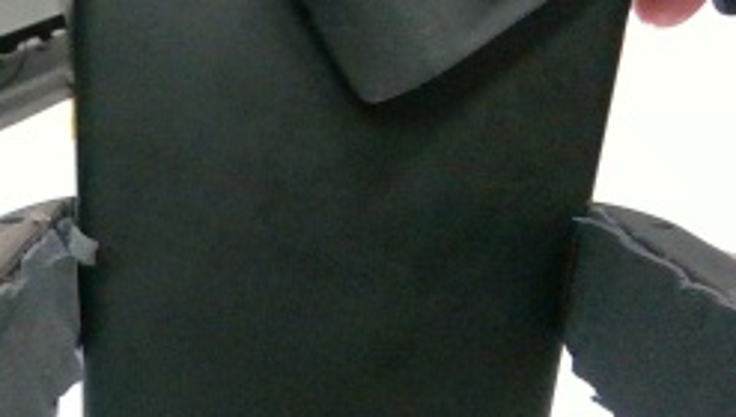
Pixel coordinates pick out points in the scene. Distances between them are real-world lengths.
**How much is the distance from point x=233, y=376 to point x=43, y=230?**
3.1 centimeters

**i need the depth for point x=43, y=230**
7.6 centimeters

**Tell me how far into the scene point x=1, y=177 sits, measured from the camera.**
38.0 centimeters

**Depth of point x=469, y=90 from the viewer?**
8.7 centimeters

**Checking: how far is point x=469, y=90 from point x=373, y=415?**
4.5 centimeters

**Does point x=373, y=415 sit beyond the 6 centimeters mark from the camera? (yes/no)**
yes

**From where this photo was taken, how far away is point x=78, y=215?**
7.9 centimeters

